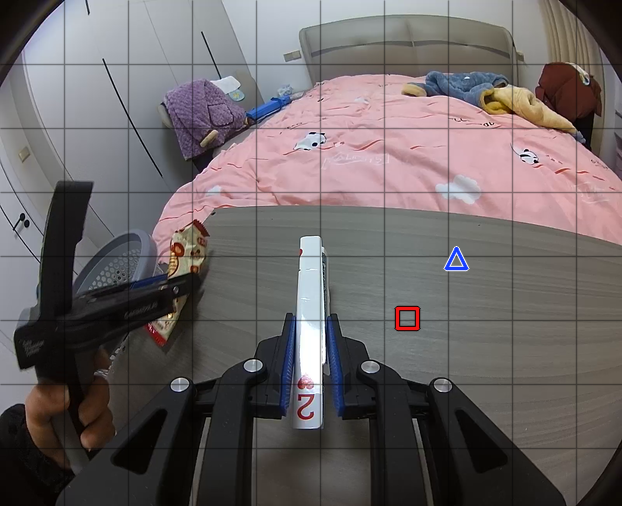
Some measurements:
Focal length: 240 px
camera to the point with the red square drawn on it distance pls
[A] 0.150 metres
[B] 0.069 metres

[A]

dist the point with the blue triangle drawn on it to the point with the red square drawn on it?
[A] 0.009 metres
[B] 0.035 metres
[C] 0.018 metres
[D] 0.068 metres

[D]

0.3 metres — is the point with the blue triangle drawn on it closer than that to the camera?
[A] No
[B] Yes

[B]

